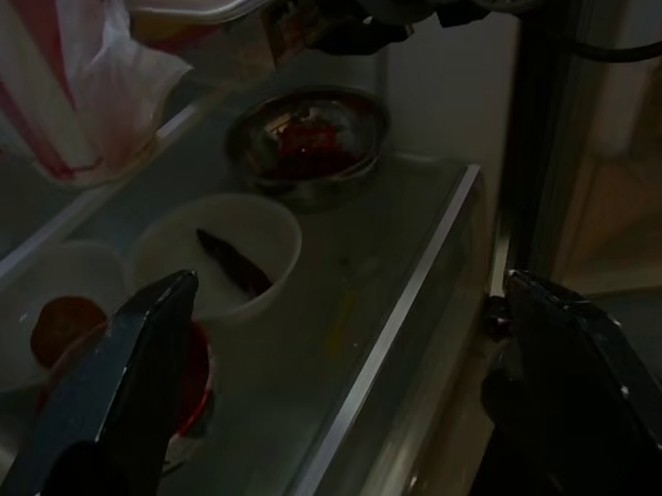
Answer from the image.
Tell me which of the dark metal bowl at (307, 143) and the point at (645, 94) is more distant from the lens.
The dark metal bowl at (307, 143), I'd say.

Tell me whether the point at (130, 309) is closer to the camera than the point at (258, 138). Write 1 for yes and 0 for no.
1

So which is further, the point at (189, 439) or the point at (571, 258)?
The point at (571, 258) sits farther back.

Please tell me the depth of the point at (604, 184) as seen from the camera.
55.5 centimeters, roughly.

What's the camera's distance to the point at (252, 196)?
Depth: 52.7 centimeters.

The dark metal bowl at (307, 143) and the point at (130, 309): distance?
Just about 52.5 centimeters.

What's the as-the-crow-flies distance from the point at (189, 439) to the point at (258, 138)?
I'd say 34.9 centimeters.

